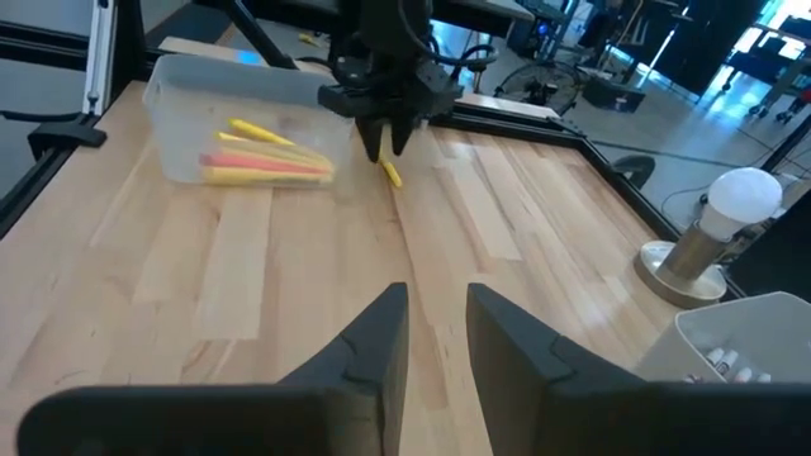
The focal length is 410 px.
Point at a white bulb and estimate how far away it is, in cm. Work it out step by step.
Location: (744, 195)
Edge pixels: (723, 175), (750, 224)
Size in the image = sqrt((750 - 723)^2 + (224 - 175)^2) = 56 px
Physical size ≈ 5.5 cm
Depth = focal length * physical size / size in the image = 410 * 5.5 / 56 = 40.3 cm
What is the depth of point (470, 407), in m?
0.306
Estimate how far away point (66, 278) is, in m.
0.303
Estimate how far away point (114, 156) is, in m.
0.420
